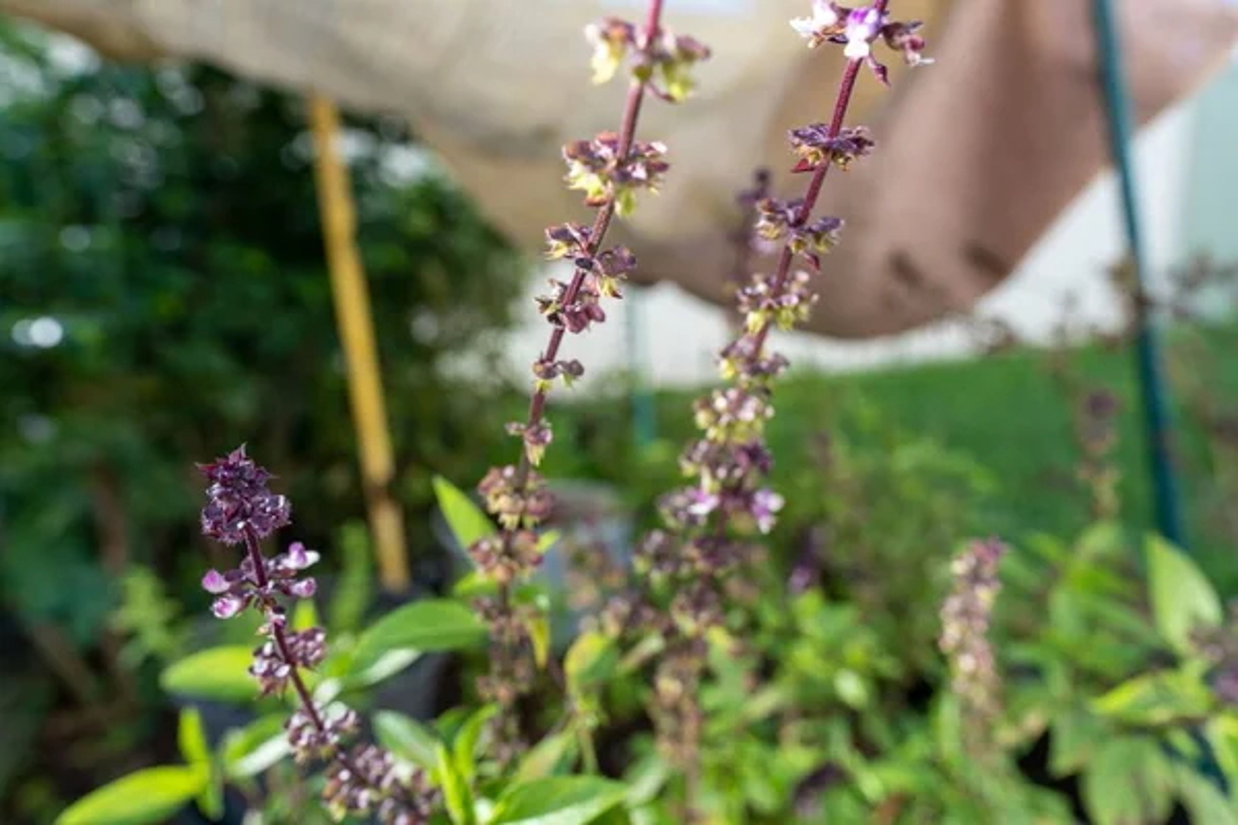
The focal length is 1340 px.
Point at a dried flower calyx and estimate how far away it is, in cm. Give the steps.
Position in the image: (646, 56)
Edges: (584, 36), (692, 69)
Apparent size = sqrt((692 - 584)^2 + (69 - 36)^2) = 113 px
Physical size: about 2.2 cm
Distance from the camera = focal length * physical size / apparent size = 1340 * 2.2 / 113 = 26.1 cm
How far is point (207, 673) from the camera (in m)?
0.496
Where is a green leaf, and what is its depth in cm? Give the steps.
Position in the image: (419, 632)
Edges: (357, 644), (479, 619)
Apparent size = sqrt((479 - 357)^2 + (644 - 619)^2) = 125 px
Physical size: about 3.6 cm
Distance from the camera = focal length * physical size / apparent size = 1340 * 3.6 / 125 = 38.6 cm
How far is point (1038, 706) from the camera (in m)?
0.569
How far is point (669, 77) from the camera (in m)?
0.265
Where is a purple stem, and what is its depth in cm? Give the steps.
Position in the image: (294, 663)
Edges: (246, 526), (376, 793)
Apparent size = sqrt((376 - 246)^2 + (793 - 526)^2) = 297 px
Physical size: about 7.3 cm
Distance from the camera = focal length * physical size / apparent size = 1340 * 7.3 / 297 = 32.9 cm
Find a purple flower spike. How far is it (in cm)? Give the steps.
Position in the image: (240, 500)
Edges: (217, 460), (263, 537)
Apparent size = sqrt((263 - 217)^2 + (537 - 460)^2) = 90 px
Physical size: about 2.1 cm
Distance from the camera = focal length * physical size / apparent size = 1340 * 2.1 / 90 = 31.3 cm
